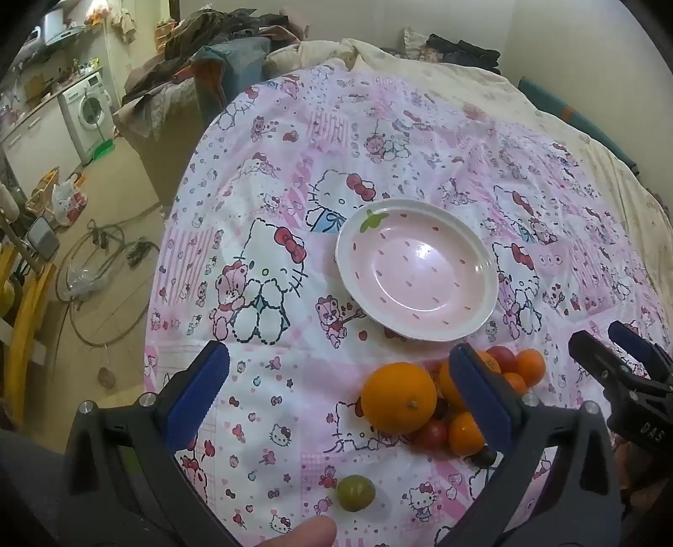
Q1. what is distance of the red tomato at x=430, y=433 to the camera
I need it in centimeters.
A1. Somewhere near 17.6 cm.

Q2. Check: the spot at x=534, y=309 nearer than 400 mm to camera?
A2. Yes

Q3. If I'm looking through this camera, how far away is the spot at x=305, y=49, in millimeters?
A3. Depth: 624 mm.

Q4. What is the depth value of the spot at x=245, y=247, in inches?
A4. Its depth is about 10.5 in.

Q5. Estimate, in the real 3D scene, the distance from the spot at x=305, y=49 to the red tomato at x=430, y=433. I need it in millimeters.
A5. They're about 1000 mm apart.

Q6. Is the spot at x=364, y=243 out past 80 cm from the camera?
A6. No

